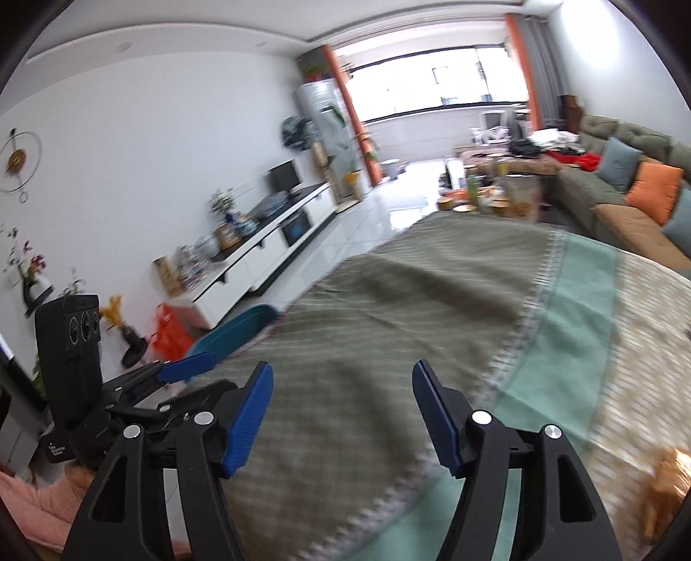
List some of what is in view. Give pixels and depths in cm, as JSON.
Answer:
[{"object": "red bag", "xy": [171, 330], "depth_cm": 139.5}, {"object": "white TV cabinet", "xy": [268, 250], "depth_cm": 198.6}]

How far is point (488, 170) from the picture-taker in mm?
1396

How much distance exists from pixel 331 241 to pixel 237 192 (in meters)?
0.973

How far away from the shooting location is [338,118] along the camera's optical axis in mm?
2719

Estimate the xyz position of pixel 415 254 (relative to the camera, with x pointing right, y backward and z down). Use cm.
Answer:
(9.0, -31.2, -5.2)

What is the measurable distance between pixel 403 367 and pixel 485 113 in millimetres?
4150

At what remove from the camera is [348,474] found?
0.145 metres

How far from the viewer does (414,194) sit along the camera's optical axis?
2803 mm

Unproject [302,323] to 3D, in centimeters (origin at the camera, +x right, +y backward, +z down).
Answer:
(-3.9, -27.1, 2.7)

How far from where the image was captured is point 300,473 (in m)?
0.154

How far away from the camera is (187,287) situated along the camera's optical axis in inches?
61.41

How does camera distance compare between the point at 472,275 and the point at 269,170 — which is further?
the point at 269,170

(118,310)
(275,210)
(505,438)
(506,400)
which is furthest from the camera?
(275,210)

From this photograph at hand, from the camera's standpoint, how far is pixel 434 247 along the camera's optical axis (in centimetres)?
31.5

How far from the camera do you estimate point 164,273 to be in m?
1.465

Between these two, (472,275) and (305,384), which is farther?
(472,275)

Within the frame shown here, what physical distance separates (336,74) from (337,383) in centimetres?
382.1

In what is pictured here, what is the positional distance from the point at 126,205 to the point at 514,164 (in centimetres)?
281.1
